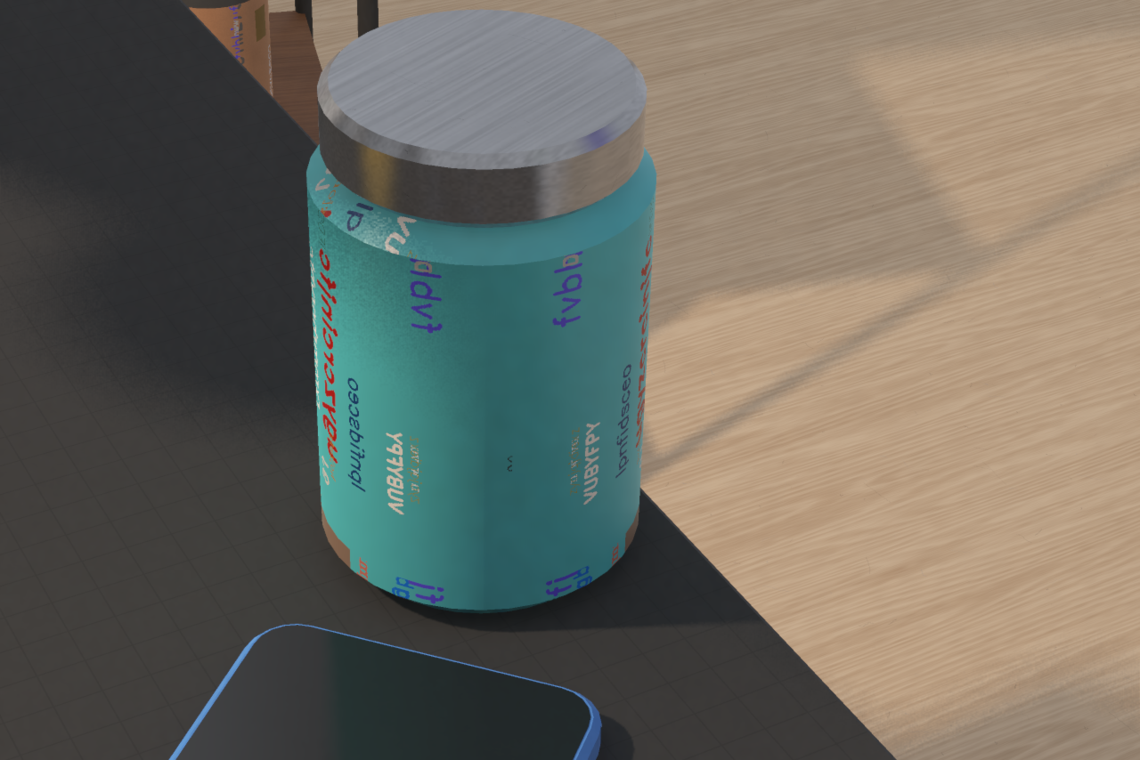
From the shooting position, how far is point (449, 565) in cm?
45.5

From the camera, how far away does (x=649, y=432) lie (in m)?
1.610

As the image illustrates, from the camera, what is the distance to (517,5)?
2.148 meters

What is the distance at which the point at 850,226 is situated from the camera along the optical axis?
6.043 ft

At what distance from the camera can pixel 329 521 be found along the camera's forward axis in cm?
47.3

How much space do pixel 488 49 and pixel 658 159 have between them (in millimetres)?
1488

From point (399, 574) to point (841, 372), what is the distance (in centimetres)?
123.7

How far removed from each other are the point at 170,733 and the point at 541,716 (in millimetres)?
69

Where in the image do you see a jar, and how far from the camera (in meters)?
(480, 306), 0.420 meters

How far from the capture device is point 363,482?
1.488 ft

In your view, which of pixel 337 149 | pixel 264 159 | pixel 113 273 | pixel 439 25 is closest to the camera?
pixel 337 149

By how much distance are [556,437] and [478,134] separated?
62 mm

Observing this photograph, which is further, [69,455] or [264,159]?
[264,159]

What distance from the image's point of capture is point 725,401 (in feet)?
5.389

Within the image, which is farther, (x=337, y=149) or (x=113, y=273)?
(x=113, y=273)

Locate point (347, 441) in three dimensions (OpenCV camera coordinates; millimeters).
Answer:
(-43, 12, 452)

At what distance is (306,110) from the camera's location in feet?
4.534

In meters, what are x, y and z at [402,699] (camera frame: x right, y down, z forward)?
(-0.031, 0.059, 0.436)
